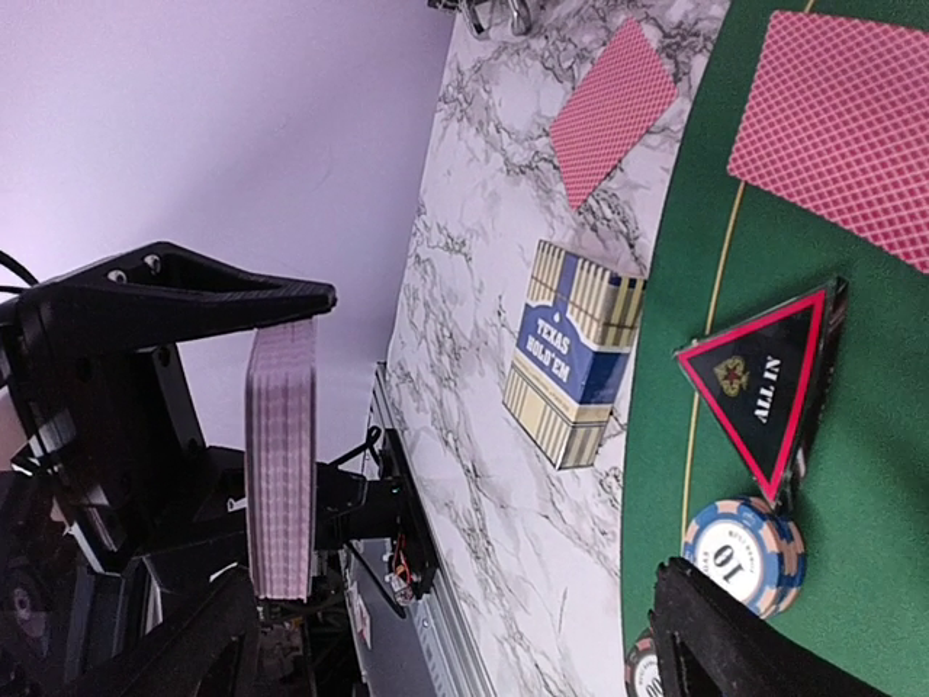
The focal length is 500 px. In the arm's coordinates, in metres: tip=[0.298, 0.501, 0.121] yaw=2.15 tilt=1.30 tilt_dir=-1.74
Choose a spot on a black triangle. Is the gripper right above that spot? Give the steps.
Black triangle: at (762, 375)
Going straight down, the gripper lands at: (734, 543)
Gap right in the image ≈ 0.014 m
Gap up in the image ≈ 0.048 m
Image right, in the arm's axes = (cos(yaw), sin(yaw)) = (cos(2.15), sin(2.15)) = (-0.547, 0.837)
Image up, in the arm's axes = (-sin(yaw), cos(yaw)) = (-0.837, -0.547)
Move = gap right · image right + gap up · image up = 0.014 · (-0.547, 0.837) + 0.048 · (-0.837, -0.547) = (-0.048, -0.015) m
New position = tip + move = (0.298, 0.501) + (-0.048, -0.015) = (0.250, 0.486) m
Length of the move = √((-0.048)² + (-0.015)²) = 0.050 m
Lined up (within 0.02 m)? 0.050 ≥ 0.02, so no
